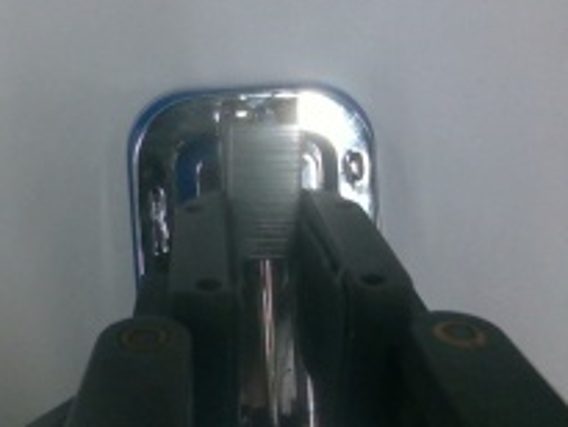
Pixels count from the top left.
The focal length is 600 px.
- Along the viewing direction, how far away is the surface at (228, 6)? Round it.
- 15 centimetres
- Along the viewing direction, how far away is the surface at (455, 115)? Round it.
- 15 centimetres
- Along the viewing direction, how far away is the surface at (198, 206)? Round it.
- 10 centimetres
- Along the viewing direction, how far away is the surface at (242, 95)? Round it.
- 13 centimetres
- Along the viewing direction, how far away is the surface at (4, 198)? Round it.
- 14 centimetres
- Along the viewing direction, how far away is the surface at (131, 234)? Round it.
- 14 centimetres
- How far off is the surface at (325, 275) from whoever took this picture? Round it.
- 8 centimetres
